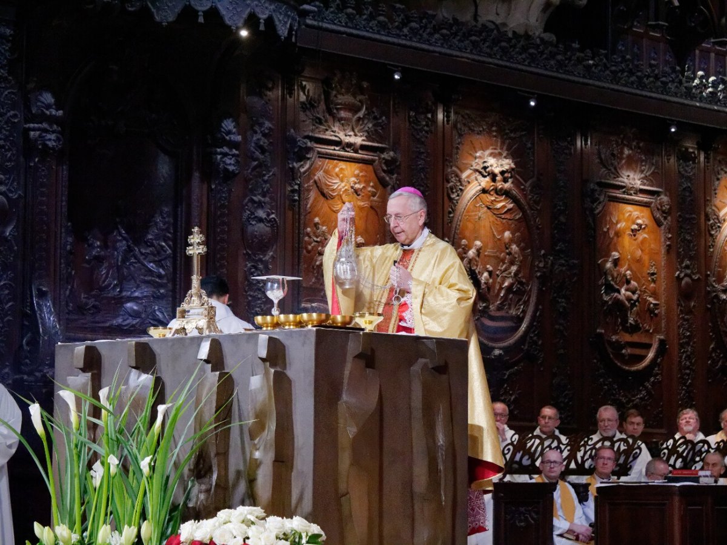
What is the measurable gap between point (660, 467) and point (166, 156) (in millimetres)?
4720

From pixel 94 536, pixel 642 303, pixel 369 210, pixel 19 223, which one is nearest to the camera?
pixel 94 536

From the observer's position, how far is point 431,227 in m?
11.6

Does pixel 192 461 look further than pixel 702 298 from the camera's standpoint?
No

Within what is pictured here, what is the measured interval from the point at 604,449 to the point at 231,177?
12.2 ft

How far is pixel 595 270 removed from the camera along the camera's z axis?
1287cm

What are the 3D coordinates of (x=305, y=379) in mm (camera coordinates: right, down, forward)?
(-198, 365, 4305)

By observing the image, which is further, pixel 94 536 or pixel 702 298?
pixel 702 298

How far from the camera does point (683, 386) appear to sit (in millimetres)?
13367

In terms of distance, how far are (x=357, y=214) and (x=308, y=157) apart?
0.71 m

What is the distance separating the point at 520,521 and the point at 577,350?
13.7 feet

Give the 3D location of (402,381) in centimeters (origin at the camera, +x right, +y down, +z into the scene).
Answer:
(14, 40, 463)

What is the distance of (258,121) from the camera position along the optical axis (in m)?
10.6

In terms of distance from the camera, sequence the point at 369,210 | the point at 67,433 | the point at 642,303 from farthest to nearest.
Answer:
the point at 642,303 > the point at 369,210 > the point at 67,433

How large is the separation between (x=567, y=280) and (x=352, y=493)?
28.0ft

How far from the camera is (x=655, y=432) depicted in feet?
43.1

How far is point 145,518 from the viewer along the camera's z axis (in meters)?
4.40

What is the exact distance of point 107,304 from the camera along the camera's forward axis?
991 cm

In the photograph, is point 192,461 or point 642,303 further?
point 642,303

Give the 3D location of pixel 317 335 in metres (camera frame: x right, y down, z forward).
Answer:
(-0.16, 0.21, 4.29)

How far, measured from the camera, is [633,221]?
43.6 ft

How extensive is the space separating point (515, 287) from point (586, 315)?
3.00ft

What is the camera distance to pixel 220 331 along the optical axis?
20.7ft
